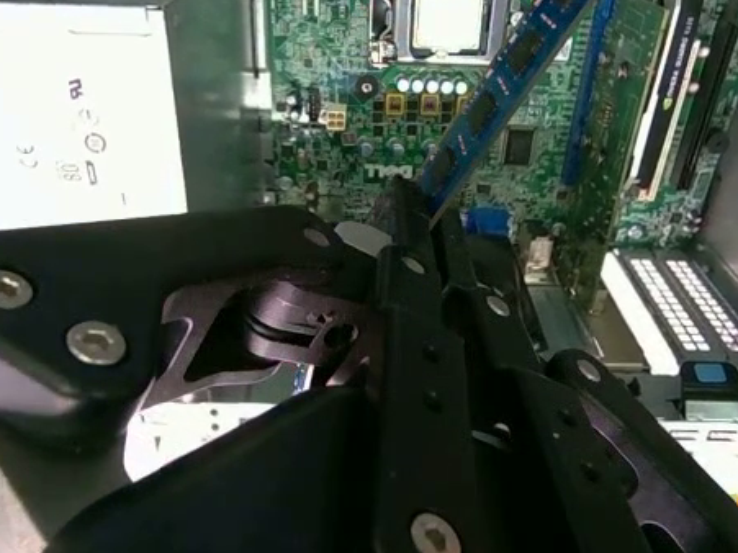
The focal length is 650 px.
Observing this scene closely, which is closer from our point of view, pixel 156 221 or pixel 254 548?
pixel 254 548

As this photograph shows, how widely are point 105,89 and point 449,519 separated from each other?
0.564ft

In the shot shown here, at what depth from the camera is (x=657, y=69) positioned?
257 mm

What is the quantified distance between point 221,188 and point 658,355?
0.209 m

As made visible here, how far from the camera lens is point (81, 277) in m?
0.083

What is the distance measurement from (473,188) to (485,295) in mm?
242

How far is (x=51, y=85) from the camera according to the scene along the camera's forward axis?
19.1cm

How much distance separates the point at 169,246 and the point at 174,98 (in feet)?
0.374

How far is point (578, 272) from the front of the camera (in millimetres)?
333

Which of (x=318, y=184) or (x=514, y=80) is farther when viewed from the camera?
(x=318, y=184)

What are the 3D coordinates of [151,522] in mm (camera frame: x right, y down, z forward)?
(-21, 24, 62)

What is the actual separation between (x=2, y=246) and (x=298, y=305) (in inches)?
1.93

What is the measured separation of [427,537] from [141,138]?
17.0 centimetres

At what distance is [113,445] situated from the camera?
0.246ft

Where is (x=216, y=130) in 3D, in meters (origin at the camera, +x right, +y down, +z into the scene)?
(-0.060, -0.058, 0.254)

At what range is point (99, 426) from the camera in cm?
7.2

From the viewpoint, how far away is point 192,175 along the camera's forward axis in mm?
218

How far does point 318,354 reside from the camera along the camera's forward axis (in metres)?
0.120

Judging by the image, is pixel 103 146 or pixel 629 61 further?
pixel 629 61

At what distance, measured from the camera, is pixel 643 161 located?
280 mm

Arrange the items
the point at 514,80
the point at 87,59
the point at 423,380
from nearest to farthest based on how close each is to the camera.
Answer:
1. the point at 423,380
2. the point at 514,80
3. the point at 87,59

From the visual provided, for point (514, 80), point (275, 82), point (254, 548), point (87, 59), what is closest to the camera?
point (254, 548)

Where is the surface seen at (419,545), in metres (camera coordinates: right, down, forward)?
(0.005, 0.026, 0.063)
